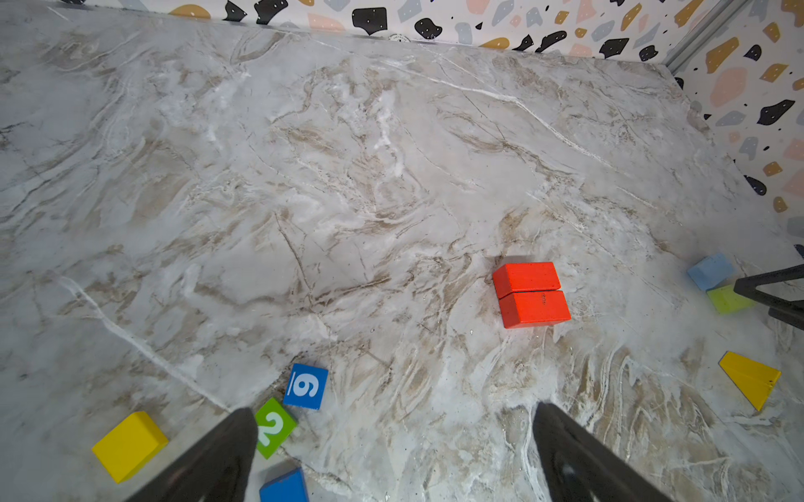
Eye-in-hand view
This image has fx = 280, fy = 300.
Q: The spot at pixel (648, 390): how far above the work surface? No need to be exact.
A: Relative to the work surface, the height of the spot at pixel (648, 390) is 0 inches.
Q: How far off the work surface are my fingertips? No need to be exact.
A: The fingertips are 7 inches off the work surface.
